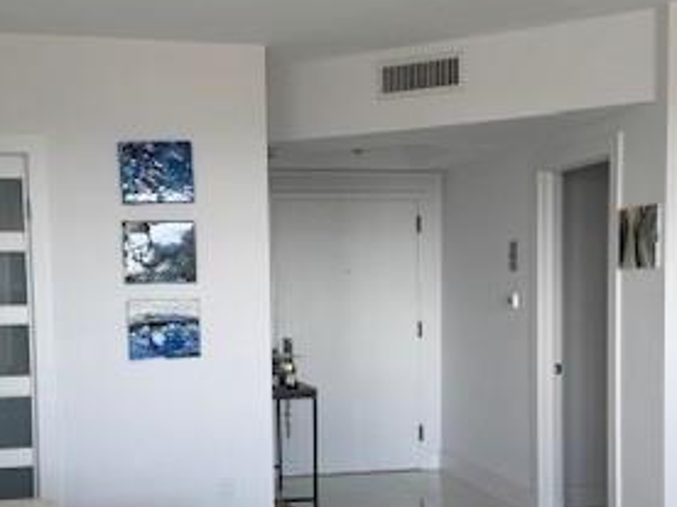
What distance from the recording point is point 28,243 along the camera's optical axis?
511cm

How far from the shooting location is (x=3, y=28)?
4988mm

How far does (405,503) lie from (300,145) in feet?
7.83

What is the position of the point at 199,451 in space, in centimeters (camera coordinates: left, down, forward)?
(70, 101, 529)

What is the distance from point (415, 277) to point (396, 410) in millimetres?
1002

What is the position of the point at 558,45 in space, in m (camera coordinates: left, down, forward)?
(-1.03, -0.96, 5.05)

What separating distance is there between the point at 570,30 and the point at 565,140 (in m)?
0.89

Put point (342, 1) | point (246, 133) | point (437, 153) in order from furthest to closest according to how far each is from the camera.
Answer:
1. point (437, 153)
2. point (246, 133)
3. point (342, 1)

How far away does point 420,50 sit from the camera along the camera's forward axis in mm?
5423

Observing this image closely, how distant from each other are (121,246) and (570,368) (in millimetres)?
2817

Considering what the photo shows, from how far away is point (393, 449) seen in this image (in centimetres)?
781

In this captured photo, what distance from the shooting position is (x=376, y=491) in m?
7.06

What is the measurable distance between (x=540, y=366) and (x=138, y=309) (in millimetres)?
2356

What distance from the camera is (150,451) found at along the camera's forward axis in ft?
17.2

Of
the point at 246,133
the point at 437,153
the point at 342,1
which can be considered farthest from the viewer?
the point at 437,153

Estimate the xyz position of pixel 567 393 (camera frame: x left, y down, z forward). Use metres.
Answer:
(-1.40, 0.85, 6.36)

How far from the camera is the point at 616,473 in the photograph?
513 centimetres

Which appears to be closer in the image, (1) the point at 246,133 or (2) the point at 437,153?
(1) the point at 246,133

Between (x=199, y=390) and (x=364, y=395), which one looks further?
(x=364, y=395)

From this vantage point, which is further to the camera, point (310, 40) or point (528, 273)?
point (528, 273)

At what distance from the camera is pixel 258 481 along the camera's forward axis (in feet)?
17.6

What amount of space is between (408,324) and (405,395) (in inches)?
21.1

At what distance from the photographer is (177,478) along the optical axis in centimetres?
526
